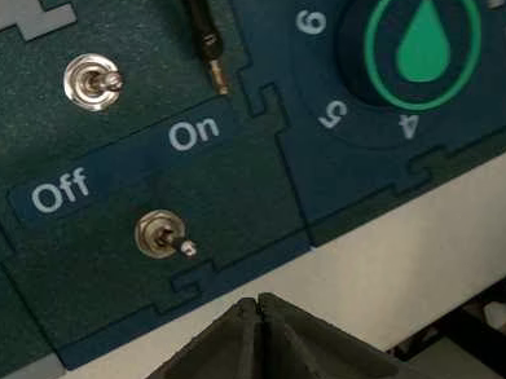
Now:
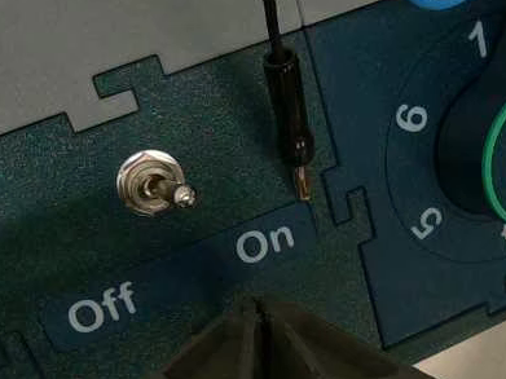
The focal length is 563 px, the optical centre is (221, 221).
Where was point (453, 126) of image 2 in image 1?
[346, 26]
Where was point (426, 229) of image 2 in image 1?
[333, 119]
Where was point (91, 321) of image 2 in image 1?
[51, 202]
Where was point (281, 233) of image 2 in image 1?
[206, 124]
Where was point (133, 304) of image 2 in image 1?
[86, 187]
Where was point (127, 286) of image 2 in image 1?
[79, 172]
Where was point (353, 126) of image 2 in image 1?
[261, 30]
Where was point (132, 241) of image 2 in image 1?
[81, 132]
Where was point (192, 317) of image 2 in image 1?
[137, 198]
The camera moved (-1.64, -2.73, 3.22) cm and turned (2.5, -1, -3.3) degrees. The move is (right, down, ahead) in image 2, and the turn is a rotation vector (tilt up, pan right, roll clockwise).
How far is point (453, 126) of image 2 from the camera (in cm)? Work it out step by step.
In image 1: (346, 26)
Lens distortion: small
Without the rotation = (346, 26) rotated by (-2.5, 1, 3.3) degrees = (365, 60)
Parallax in x = 365 - 453 = -88 px
Pixels from centre = 365 - 221 = 144 px
Depth = (focal length * move right - pixels from centre * move ahead) / parallax = (563 * (-1.64) - 144 * 3.22) / (-88) = (-923.32 - 463.68) / (-88) = -1387 / (-88) = 15.8 cm
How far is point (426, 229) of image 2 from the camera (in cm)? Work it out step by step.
In image 1: (333, 119)
Lens distortion: small
Without the rotation = (333, 119) rotated by (-2.5, 1, 3.3) degrees = (347, 151)
Parallax in x = 347 - 426 = -79 px
Pixels from centre = 347 - 221 = 126 px
Depth = (focal length * move right - pixels from centre * move ahead) / parallax = (563 * (-1.64) - 126 * 3.22) / (-79) = (-923.32 - 405.72) / (-79) = -1329.04 / (-79) = 16.8 cm
